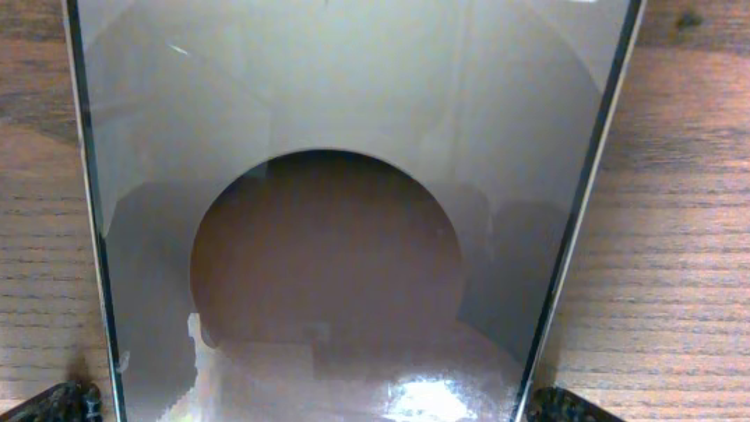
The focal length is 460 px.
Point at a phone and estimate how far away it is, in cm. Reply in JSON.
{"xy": [341, 147], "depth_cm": 7.5}
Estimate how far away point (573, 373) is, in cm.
9.5
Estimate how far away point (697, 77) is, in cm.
7.3
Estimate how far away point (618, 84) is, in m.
0.073
